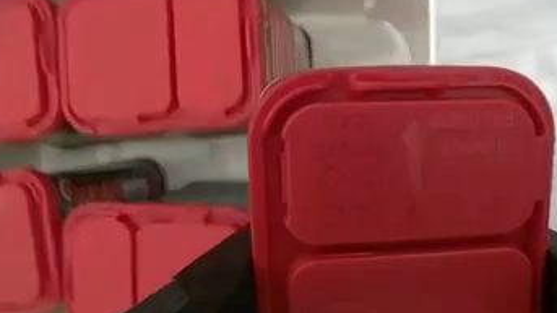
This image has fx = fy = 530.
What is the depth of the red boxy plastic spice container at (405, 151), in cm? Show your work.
True size ≈ 4.4 cm
Opposite edges: (254, 251), (544, 251)
Size in pixels = 544 - 254 = 290 px
Depth = focal length × true size / size in pixels = 530 × 4.4 / 290 = 8.0 cm
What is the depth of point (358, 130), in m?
0.075
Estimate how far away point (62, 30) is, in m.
0.163
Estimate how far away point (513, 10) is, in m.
0.230
